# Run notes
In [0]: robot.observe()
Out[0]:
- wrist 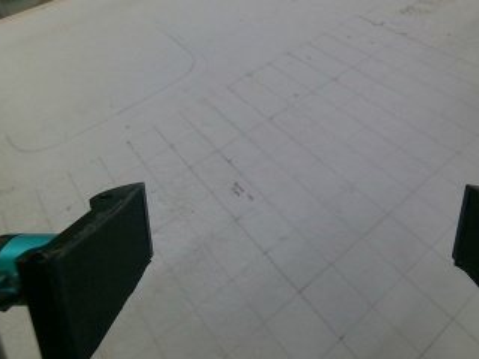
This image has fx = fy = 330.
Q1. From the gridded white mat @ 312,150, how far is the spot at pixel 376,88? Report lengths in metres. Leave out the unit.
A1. 0.072

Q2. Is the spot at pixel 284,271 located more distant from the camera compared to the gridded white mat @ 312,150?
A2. no

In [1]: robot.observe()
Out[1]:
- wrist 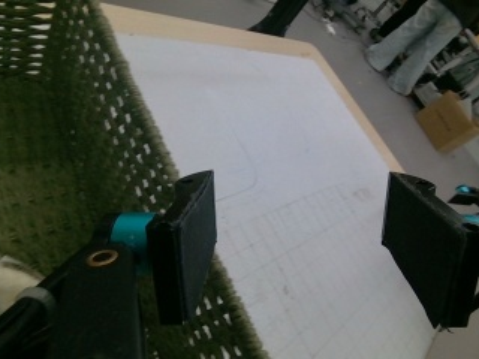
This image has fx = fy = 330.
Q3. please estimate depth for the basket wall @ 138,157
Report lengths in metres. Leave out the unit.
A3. 0.189

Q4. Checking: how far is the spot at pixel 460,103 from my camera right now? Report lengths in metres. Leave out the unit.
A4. 2.697

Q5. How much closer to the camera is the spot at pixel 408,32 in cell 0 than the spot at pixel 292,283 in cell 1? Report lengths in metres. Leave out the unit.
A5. 0.079

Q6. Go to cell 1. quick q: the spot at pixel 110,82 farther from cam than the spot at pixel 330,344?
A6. no

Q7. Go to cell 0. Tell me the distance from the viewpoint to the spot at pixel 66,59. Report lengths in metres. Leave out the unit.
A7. 0.294

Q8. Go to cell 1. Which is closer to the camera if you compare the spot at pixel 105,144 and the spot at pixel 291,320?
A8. spot at pixel 105,144

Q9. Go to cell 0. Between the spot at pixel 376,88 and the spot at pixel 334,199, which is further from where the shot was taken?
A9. spot at pixel 376,88

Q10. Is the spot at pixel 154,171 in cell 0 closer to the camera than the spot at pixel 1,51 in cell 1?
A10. yes

